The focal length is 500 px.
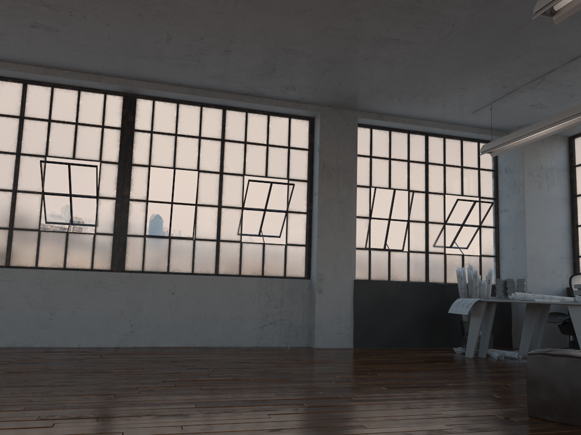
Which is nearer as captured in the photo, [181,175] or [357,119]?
[181,175]

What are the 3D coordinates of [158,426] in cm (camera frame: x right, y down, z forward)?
(-69, 101, 261)

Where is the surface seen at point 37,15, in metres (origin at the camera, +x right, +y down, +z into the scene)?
(-2.41, -2.06, 4.79)

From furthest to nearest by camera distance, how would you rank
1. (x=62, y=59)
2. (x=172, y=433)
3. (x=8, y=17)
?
1. (x=62, y=59)
2. (x=8, y=17)
3. (x=172, y=433)

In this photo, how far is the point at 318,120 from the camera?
22.7 feet

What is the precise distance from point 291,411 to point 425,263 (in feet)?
15.8

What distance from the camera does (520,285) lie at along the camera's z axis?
19.6 ft

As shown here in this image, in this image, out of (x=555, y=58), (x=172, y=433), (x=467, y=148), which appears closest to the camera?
(x=172, y=433)

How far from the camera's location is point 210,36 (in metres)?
5.09

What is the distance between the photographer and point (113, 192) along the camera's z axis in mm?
6255

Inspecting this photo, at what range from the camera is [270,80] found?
612cm

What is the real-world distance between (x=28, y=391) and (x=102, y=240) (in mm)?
3010

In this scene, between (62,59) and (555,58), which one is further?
(62,59)

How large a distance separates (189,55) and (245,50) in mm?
648

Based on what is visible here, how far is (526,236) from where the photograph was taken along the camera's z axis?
23.6 feet

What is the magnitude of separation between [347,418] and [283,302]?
12.3 ft

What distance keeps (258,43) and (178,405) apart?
12.2 feet

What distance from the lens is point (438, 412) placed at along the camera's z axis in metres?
3.10

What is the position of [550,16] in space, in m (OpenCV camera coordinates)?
(1.75, -1.45, 3.38)

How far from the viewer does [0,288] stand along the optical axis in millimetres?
5724

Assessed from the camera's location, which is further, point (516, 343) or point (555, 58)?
point (516, 343)

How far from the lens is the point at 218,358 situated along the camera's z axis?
5.28 m

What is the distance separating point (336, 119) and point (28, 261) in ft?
14.1
